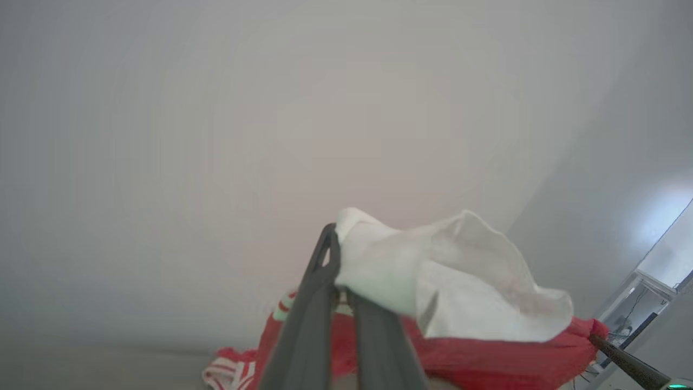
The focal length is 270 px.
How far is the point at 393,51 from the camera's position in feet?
1.156

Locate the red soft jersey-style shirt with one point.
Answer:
[465, 359]

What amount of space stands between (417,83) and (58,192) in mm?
448

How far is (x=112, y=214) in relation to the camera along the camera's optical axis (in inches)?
11.88

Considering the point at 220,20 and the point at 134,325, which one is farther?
the point at 134,325

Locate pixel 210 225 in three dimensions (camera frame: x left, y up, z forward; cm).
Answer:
(17.5, -5.4, 34.0)

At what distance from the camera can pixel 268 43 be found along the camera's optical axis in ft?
0.935

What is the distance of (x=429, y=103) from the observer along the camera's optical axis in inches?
14.72

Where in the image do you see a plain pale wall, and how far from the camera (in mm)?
[244,109], 302 mm

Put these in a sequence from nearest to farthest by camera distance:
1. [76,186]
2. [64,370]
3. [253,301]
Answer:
[64,370] → [76,186] → [253,301]

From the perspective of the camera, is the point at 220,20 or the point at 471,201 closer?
the point at 220,20

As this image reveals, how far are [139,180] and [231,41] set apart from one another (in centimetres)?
18.9

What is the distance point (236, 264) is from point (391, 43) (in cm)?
36.8

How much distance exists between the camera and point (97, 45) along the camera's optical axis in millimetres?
245

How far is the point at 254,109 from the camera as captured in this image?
12.03 inches

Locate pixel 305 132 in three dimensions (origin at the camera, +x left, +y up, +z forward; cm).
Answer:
(5.2, 6.5, 33.2)

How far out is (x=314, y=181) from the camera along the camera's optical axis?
0.360m

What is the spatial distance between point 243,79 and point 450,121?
0.959 ft

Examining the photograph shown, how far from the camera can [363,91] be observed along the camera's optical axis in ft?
1.092
